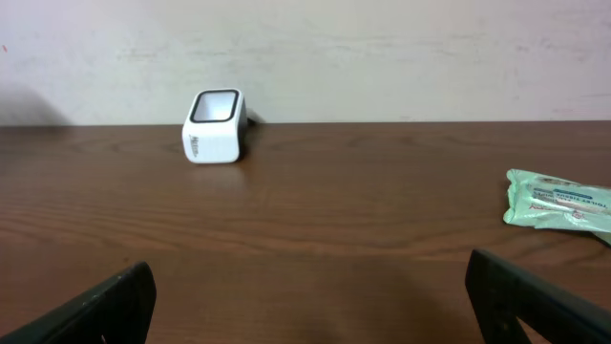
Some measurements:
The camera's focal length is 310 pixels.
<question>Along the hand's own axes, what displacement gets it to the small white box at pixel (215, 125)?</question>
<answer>5.3 inches to the left, then 2.4 inches down, then 14.8 inches forward</answer>
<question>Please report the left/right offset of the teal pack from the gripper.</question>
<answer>10.5 inches to the right</answer>
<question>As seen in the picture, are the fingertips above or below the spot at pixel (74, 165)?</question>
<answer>below</answer>
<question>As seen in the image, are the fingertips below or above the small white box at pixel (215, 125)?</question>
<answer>below</answer>
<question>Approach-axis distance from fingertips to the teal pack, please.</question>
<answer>8.2 inches</answer>
